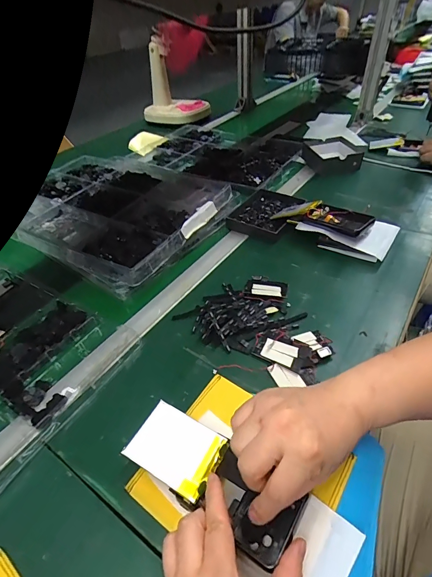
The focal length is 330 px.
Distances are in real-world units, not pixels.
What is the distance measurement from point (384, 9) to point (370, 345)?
0.809 metres

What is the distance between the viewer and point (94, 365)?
1.421ft

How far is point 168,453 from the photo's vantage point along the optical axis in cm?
31.2

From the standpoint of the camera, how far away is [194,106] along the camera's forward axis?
1207 millimetres

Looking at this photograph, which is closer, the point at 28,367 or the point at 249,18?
the point at 28,367

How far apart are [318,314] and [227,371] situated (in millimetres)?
162

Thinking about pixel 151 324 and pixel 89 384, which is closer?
pixel 89 384

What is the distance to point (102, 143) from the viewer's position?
58.25 inches

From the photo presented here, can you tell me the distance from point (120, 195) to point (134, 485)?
0.557 m

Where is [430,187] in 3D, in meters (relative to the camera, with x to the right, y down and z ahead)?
(0.482, -0.226, 0.748)

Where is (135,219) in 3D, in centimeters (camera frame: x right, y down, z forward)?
(-15.7, -13.3, 64.9)

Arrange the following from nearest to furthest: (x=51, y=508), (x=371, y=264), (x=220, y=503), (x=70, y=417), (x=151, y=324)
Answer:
(x=220, y=503), (x=51, y=508), (x=70, y=417), (x=151, y=324), (x=371, y=264)

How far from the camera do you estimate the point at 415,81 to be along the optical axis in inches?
53.61

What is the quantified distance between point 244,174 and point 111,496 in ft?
2.271

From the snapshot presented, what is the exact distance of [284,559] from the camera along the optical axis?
10.06 inches

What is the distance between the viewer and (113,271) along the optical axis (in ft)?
1.722

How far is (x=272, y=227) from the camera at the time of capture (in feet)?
2.096

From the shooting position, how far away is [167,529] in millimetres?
301

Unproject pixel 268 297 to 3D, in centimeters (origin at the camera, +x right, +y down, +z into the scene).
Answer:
(7.8, 1.4, 49.0)

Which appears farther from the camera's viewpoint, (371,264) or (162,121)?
(162,121)

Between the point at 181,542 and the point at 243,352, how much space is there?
22.5cm

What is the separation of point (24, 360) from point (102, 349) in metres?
0.097

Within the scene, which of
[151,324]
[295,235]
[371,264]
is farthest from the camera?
[295,235]
